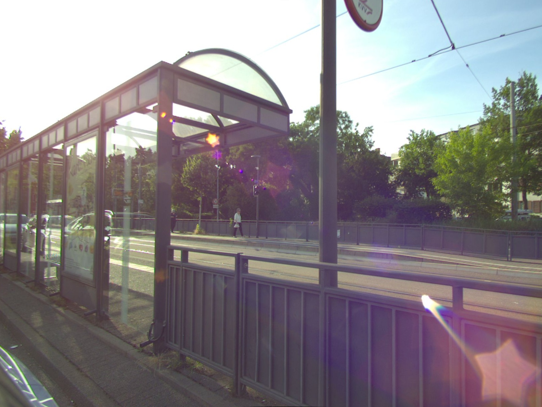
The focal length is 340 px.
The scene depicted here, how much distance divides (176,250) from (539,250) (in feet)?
45.6

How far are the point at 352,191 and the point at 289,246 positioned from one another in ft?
57.0

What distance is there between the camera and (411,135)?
108 feet

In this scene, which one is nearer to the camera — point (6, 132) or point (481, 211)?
point (6, 132)

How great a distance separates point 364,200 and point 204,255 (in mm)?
17311

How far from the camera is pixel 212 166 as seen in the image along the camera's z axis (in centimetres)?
2217

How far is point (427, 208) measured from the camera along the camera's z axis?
23123mm

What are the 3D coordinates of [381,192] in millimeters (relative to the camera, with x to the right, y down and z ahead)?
(10348, -1043, 31250)

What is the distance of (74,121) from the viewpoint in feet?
15.5

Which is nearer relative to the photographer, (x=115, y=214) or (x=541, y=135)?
(x=541, y=135)

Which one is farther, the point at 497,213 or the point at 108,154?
the point at 497,213

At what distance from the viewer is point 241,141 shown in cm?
502

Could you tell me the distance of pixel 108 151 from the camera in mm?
4119

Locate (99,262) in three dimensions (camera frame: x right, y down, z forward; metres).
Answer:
(-4.43, 1.46, 8.95)

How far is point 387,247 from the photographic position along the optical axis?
1396 cm

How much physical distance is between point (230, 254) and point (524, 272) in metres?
9.73

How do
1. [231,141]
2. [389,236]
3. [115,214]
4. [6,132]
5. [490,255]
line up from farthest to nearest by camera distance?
[115,214] → [6,132] → [389,236] → [490,255] → [231,141]

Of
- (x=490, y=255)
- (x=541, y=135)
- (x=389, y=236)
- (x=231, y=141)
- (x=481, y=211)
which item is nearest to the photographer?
(x=231, y=141)

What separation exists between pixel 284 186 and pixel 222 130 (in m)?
26.2

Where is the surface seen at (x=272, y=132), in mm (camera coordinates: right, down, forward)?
(25, -942, 4623)

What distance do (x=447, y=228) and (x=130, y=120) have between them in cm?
2233

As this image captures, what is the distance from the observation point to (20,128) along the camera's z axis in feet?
50.1

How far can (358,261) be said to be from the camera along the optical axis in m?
11.4
